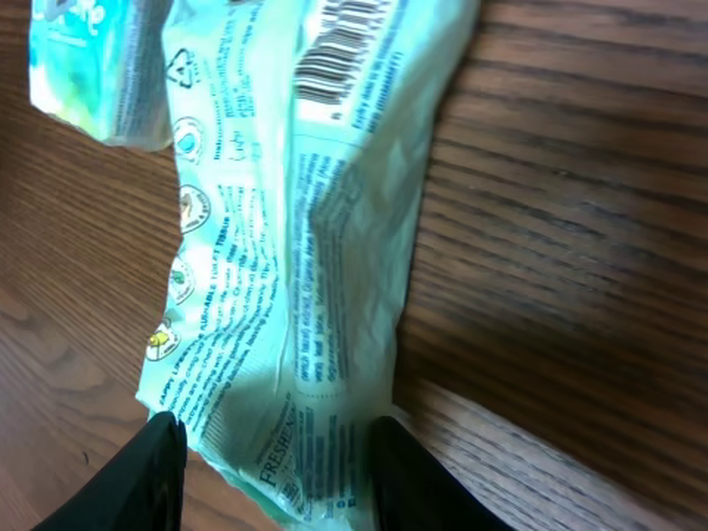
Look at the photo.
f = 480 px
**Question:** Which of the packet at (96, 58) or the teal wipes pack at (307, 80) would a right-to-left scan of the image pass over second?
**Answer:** the packet

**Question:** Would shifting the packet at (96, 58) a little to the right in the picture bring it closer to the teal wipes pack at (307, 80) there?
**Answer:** yes

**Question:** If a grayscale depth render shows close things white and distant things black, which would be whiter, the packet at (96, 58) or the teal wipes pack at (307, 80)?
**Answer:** the teal wipes pack

